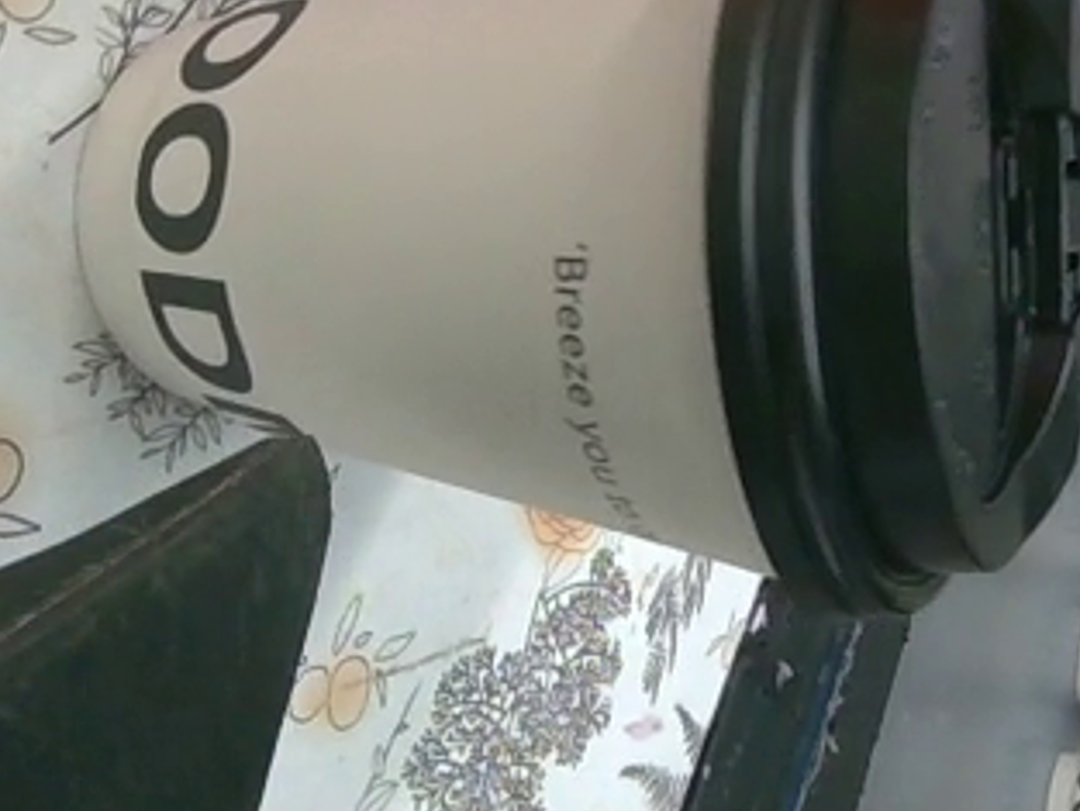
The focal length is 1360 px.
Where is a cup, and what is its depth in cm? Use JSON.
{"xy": [615, 229], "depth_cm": 12.8}
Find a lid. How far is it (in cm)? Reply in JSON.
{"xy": [902, 56], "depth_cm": 12.4}
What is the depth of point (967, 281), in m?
0.137
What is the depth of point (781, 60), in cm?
12.1
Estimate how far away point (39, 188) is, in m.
0.179
